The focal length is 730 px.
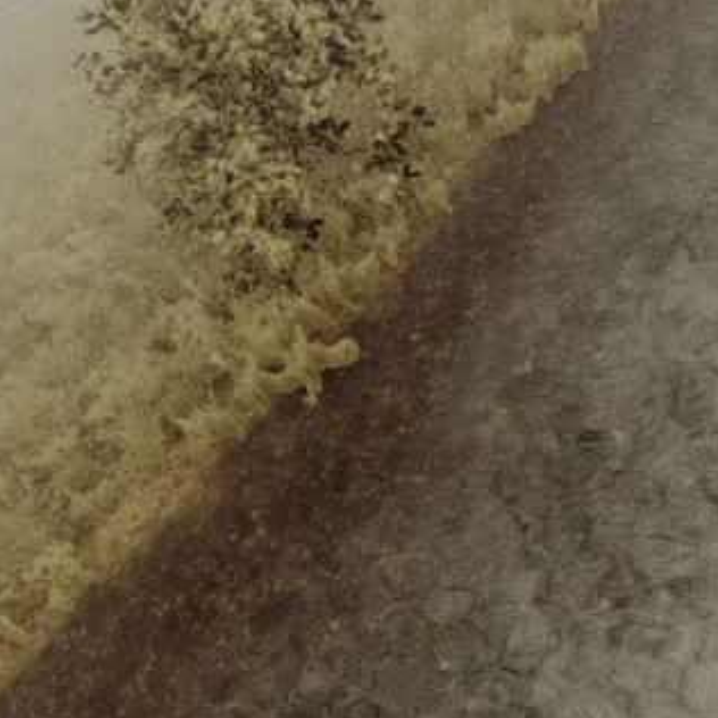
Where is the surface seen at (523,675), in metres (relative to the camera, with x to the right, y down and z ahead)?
(0.88, 1.67, 3.74)

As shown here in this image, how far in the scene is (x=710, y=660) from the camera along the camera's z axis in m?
3.38

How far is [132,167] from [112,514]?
2.77m

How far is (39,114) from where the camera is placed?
11361 mm

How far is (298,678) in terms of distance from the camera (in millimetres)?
4301

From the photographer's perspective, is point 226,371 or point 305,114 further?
point 226,371

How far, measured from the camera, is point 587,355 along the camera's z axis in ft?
15.9

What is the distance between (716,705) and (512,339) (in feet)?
8.92

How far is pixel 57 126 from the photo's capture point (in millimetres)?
10635

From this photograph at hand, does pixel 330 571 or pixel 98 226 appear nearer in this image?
pixel 330 571

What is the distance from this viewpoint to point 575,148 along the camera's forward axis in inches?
249

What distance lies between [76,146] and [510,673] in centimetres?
893

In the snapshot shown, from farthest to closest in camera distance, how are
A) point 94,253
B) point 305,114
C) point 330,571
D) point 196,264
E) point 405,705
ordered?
point 94,253 → point 196,264 → point 305,114 → point 330,571 → point 405,705

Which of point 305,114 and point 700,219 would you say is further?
point 305,114

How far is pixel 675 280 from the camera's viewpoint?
194 inches

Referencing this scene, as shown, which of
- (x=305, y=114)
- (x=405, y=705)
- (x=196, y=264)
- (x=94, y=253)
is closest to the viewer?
(x=405, y=705)

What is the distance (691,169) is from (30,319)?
21.4 ft

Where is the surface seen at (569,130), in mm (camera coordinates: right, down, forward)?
(1968, -2111, 6534)

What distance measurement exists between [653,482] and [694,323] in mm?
1235

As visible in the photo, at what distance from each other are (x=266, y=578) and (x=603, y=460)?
90.3 inches

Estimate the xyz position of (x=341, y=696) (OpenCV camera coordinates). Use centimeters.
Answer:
(-7, 189, 411)

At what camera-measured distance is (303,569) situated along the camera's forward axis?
4757mm

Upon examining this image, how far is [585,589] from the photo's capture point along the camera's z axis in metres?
3.87
